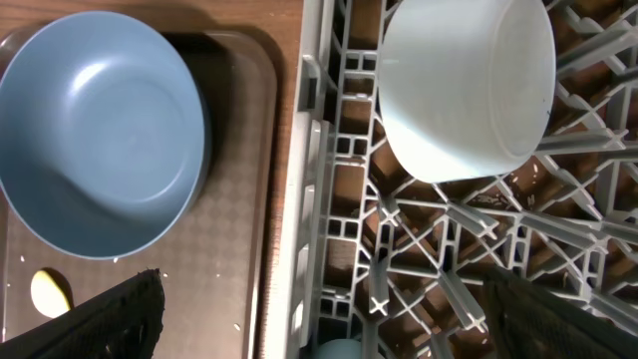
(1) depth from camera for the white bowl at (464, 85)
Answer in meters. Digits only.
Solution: 0.149
